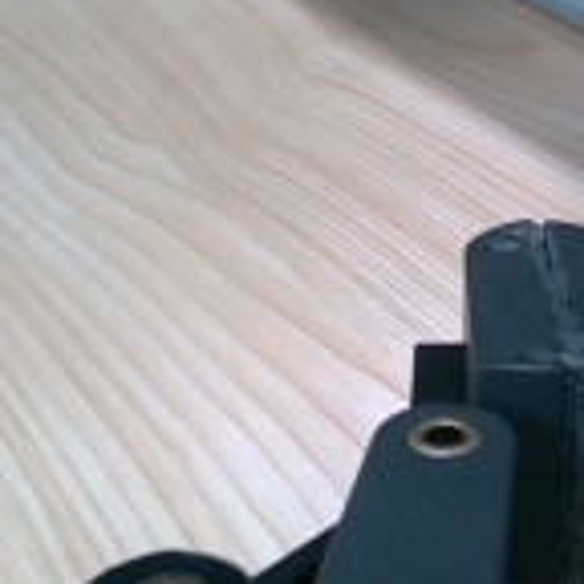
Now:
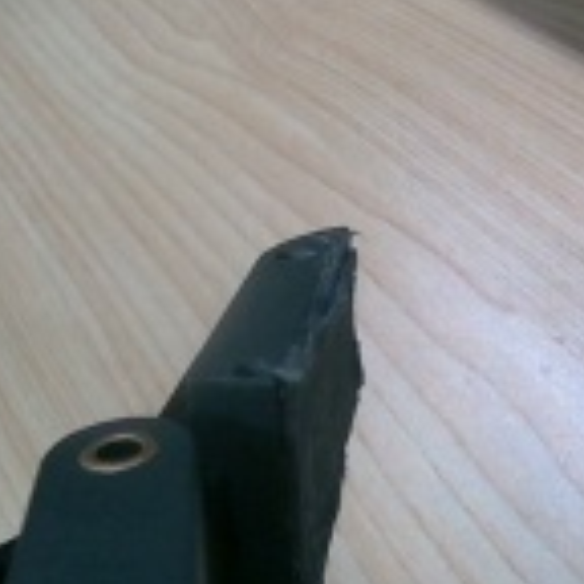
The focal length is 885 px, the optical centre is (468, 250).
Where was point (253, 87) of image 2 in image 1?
[209, 204]
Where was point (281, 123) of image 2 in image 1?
[243, 249]
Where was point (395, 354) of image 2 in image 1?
hidden
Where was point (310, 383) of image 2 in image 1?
on the gripper
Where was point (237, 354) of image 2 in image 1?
on the gripper
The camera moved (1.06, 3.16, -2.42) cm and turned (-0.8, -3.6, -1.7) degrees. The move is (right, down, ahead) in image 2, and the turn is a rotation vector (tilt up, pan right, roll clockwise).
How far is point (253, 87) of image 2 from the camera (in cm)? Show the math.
In image 1: (209, 204)
Lens distortion: small
Corrected for the turn = (209, 204) rotated by (0.8, 3.6, 1.7) degrees = (270, 186)
Disparity in y = 186 - 87 = 99 px
Pixels from centre = 186 - 250 = -64 px
Depth = (focal length * move down - pixels from centre * move ahead) / disparity = (885 * 3.16 - (-64) * (-2.42)) / 99 = (2796.6 - 154.88) / 99 = 2641.72 / 99 = 26.7 cm
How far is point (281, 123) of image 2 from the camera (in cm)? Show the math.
In image 1: (243, 249)
Lens distortion: small
Corrected for the turn = (243, 249) rotated by (0.8, 3.6, 1.7) degrees = (302, 231)
Disparity in y = 231 - 123 = 108 px
Pixels from centre = 231 - 250 = -19 px
Depth = (focal length * move down - pixels from centre * move ahead) / disparity = (885 * 3.16 - (-19) * (-2.42)) / 108 = (2796.6 - 45.98) / 108 = 2750.62 / 108 = 25.5 cm
